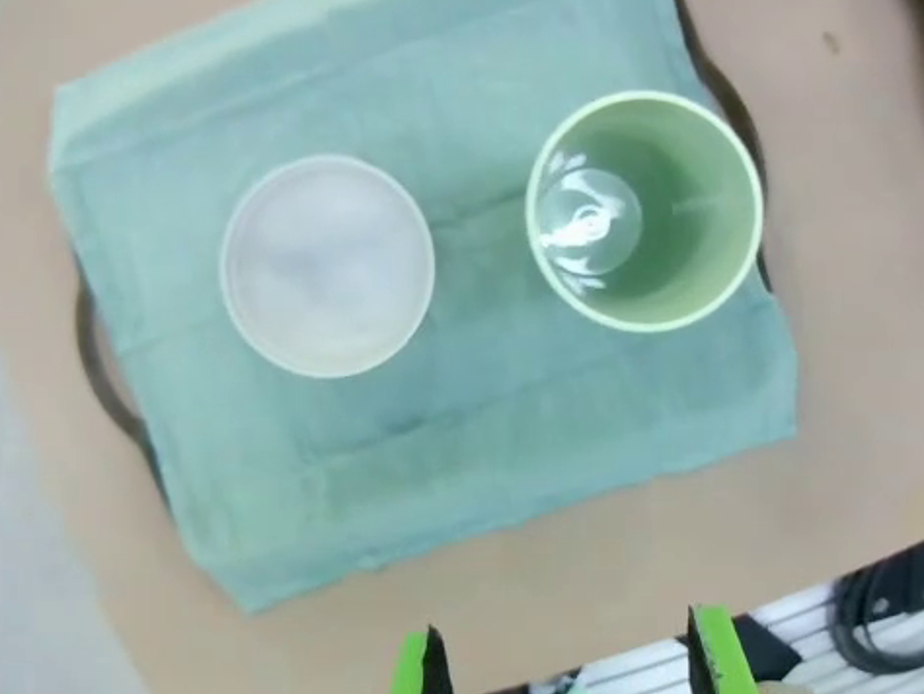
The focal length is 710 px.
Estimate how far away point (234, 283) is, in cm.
37.4
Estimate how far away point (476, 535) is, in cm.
44.7
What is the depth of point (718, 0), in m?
0.391
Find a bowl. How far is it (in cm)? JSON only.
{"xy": [326, 266], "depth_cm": 37.9}
